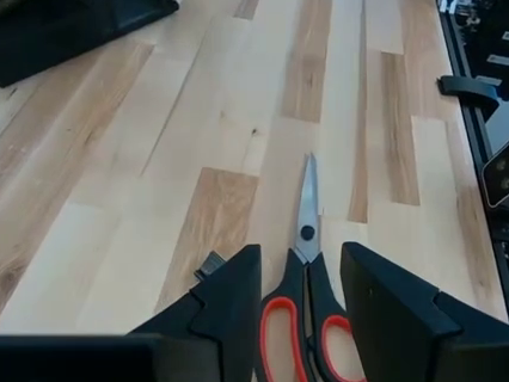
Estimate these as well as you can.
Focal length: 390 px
EE vertical move in image to aim at the red-handled scissors at 302,299 = down
the red-handled scissors at 302,299 ahead of fingertips along the gripper's axis (millimetres) = 118
